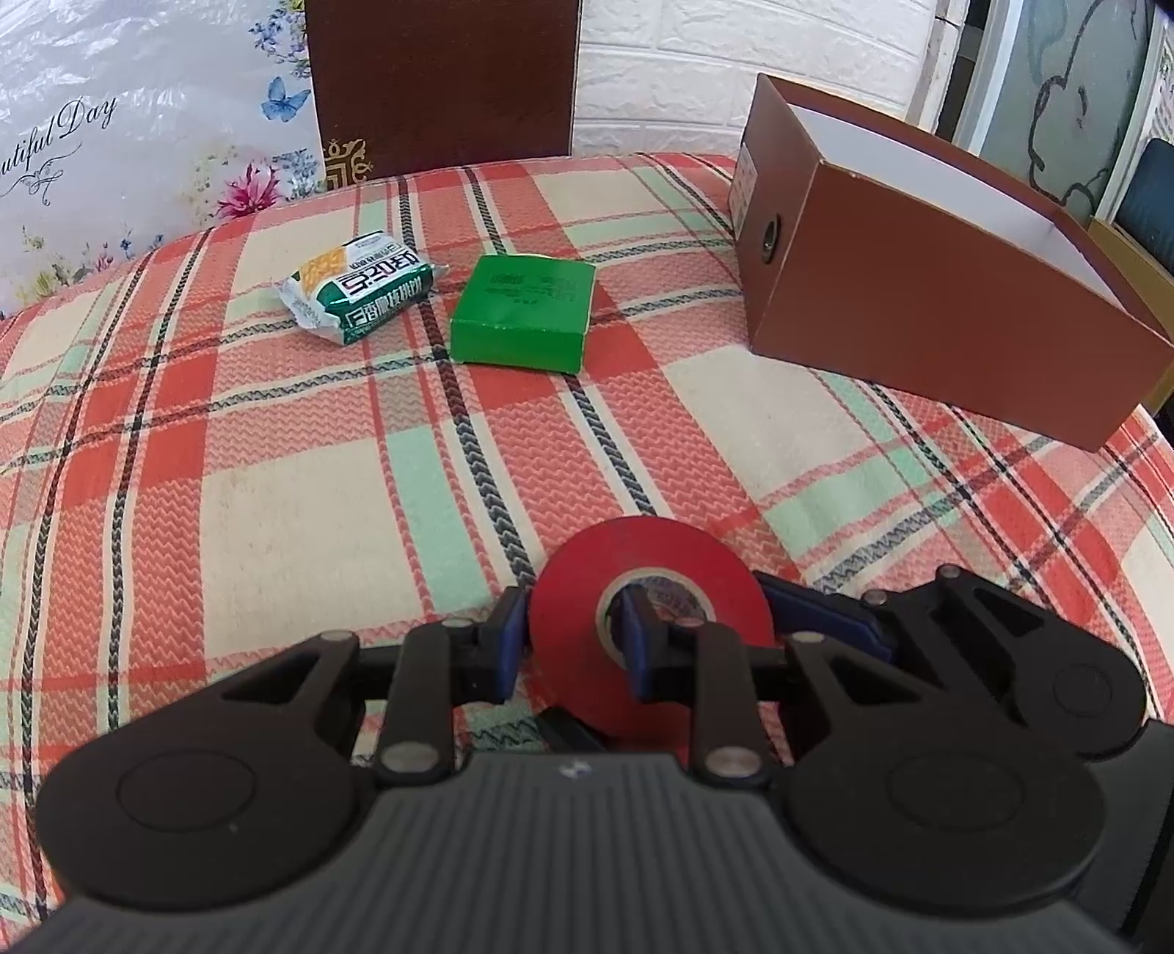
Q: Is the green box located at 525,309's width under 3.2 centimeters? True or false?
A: False.
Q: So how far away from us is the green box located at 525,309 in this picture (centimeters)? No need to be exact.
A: Roughly 22 centimeters from the viewpoint.
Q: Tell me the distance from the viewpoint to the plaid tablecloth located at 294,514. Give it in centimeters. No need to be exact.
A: Close to 17 centimeters.
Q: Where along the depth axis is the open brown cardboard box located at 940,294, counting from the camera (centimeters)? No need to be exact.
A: I'd say 19 centimeters.
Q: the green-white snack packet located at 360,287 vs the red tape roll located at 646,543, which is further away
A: The green-white snack packet is further away.
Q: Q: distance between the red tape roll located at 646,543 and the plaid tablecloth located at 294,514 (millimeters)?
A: Just about 116 millimeters.
